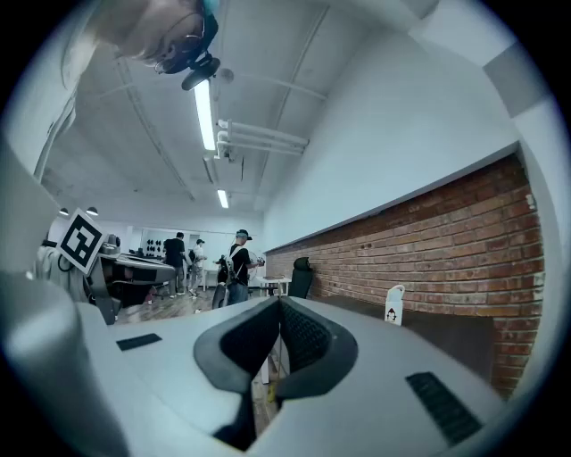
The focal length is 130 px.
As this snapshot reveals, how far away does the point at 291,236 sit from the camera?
7.532 feet

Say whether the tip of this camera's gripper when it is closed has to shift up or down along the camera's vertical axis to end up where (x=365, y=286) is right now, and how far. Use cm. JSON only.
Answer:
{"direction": "down", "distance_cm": 40.4}

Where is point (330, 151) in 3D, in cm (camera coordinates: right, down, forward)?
(51.3, -83.7, 128.1)

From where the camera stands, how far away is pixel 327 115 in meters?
1.314

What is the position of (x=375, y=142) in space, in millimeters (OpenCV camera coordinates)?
(652, -613, 739)

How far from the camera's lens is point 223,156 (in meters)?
2.117

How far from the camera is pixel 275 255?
151.24 inches

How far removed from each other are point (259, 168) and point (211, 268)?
13.074 ft

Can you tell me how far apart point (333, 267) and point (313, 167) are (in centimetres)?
126.8

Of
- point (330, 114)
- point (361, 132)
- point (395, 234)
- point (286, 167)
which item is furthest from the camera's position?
point (286, 167)

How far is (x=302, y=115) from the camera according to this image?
1710 mm

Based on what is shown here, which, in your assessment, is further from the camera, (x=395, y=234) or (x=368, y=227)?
(x=368, y=227)

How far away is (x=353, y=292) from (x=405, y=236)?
0.641m

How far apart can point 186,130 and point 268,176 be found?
2094 millimetres

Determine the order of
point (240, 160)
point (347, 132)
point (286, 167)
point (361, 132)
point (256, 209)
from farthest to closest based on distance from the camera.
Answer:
point (256, 209)
point (286, 167)
point (240, 160)
point (347, 132)
point (361, 132)

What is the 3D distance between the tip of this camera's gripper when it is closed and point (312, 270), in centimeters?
154.4

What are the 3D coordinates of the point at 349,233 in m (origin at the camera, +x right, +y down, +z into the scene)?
(0.623, 0.043, 1.182)

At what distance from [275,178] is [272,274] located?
108.80 inches

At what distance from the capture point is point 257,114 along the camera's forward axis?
1.767 metres

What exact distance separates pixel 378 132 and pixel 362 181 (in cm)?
37.9

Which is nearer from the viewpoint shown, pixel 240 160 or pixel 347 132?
pixel 347 132

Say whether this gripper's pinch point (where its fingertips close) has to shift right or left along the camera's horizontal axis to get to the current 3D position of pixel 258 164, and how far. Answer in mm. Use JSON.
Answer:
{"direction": "left", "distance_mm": 558}

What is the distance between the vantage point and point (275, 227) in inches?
137.23

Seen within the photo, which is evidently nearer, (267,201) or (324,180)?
(324,180)

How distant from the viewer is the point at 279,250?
343.7 cm

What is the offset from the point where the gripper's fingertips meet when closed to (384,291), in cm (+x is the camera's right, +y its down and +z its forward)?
(71.7, 38.3, 64.4)

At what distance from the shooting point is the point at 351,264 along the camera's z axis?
110.6 centimetres
